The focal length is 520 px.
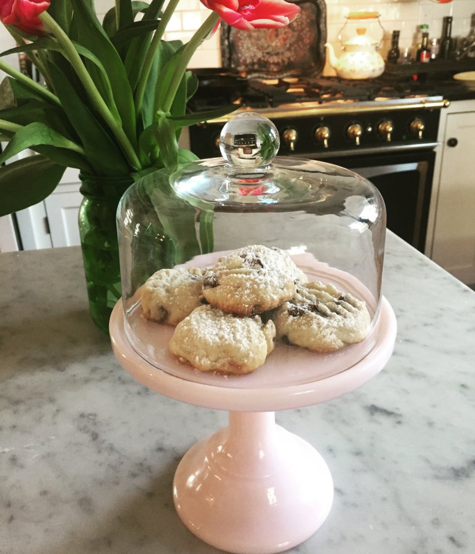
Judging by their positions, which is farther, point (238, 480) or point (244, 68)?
point (244, 68)

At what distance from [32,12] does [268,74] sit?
6.71ft

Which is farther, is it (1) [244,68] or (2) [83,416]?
(1) [244,68]

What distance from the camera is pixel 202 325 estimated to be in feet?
1.50

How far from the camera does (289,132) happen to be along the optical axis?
1903 millimetres

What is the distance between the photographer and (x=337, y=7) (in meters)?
2.37

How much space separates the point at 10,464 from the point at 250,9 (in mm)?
527

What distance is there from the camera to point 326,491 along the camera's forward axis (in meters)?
0.52

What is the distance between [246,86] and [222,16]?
5.54 feet

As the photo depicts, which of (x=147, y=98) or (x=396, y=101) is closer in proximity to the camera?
(x=147, y=98)

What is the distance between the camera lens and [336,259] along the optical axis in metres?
0.60

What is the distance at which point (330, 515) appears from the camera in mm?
501

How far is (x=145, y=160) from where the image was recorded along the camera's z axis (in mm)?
721

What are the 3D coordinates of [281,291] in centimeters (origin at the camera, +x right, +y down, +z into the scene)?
(4, 1, 48)

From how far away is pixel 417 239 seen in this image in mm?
2248

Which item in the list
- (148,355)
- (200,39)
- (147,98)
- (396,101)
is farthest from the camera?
(396,101)

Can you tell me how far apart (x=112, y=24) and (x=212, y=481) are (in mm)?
623

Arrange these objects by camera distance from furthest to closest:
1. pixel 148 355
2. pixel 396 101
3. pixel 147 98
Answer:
pixel 396 101, pixel 147 98, pixel 148 355

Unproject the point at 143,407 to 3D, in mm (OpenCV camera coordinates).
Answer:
(-116, 161, 648)

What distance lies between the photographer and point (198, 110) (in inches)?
73.2

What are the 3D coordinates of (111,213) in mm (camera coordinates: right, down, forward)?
(-176, -88, 733)

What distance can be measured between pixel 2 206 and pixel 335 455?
0.57m

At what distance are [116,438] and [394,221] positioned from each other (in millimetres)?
1819
